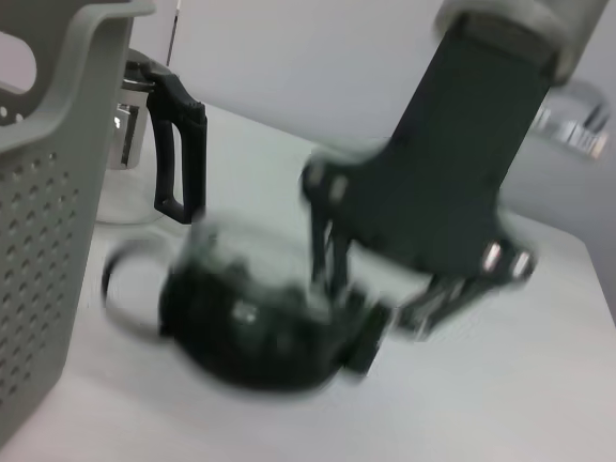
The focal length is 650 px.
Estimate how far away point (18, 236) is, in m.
0.23
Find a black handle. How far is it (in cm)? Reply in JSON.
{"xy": [171, 104], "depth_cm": 46.3}
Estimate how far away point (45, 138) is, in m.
0.22
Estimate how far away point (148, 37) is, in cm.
86.0
